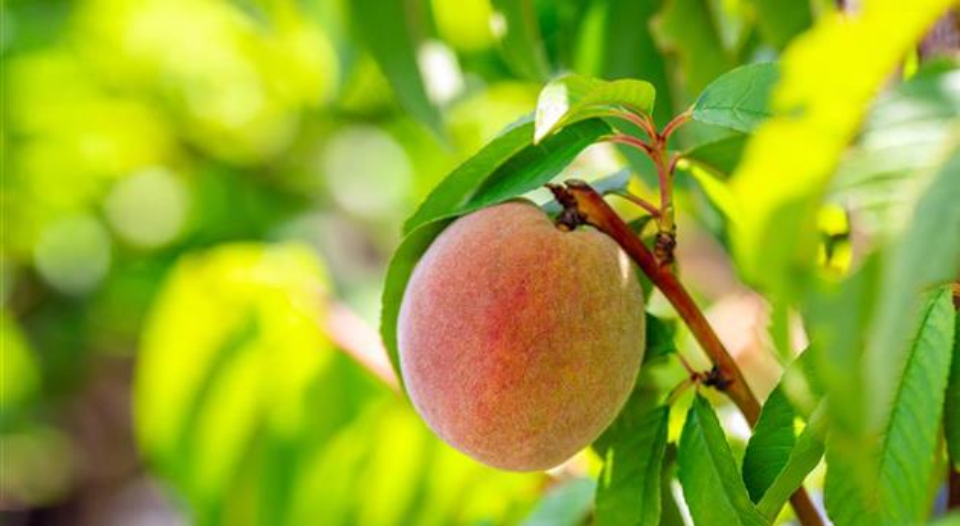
How far does the camera sit from the green leaf at pixel [480, 192]?
A: 0.622 meters
B: 1.362 meters

A: 0.622 meters

Say the depth of the ripe peach at pixel [520, 336].
A: 0.595 meters
B: 0.292 meters

A: 0.595 meters

Tell me by how much the point at [581, 37] is farther from the camera than the point at [436, 288].
A: 0.538 meters
B: 0.975 meters
C: 0.297 meters
D: 1.769 meters

C: 0.297 meters

